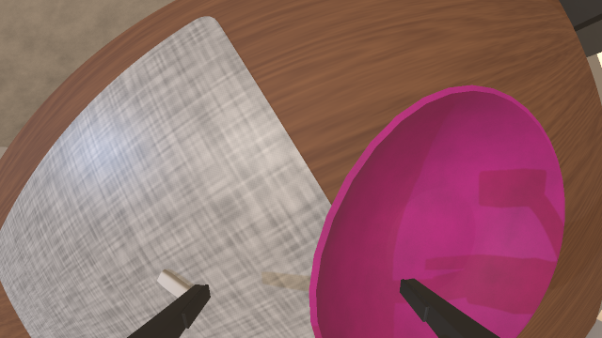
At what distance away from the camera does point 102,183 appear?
0.143m

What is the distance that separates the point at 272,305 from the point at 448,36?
0.815ft

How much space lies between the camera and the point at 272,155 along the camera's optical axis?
0.150 metres

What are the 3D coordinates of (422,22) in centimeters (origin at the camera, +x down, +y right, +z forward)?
(-11.8, 9.8, 15.6)

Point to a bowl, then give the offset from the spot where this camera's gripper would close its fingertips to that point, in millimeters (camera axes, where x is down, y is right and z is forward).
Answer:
(442,220), offset (-29, 98, 35)

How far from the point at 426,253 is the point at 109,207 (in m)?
0.234

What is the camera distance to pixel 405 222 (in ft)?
0.492

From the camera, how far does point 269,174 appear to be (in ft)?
0.491

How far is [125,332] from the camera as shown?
0.143 m

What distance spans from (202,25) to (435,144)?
17.7cm

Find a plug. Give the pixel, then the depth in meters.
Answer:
(172, 284), 0.139 meters

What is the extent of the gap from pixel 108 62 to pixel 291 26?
15.1 cm

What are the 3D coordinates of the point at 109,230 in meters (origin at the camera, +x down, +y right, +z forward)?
(0.047, -0.146, 0.144)

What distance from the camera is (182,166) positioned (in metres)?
0.147

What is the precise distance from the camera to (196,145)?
147 mm

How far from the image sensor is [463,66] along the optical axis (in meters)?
0.158
